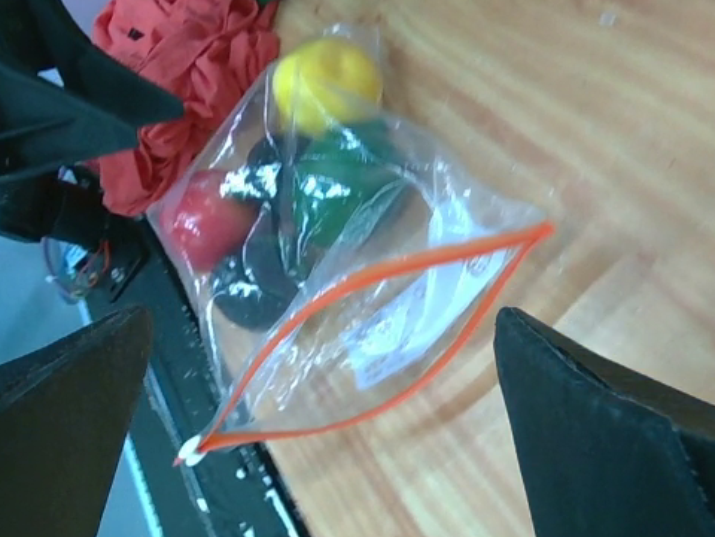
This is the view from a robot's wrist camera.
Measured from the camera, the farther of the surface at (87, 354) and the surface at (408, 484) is the surface at (408, 484).
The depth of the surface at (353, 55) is 38.0cm.
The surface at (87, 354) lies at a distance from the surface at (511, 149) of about 29.3cm.
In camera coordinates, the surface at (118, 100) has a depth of 38.4cm.
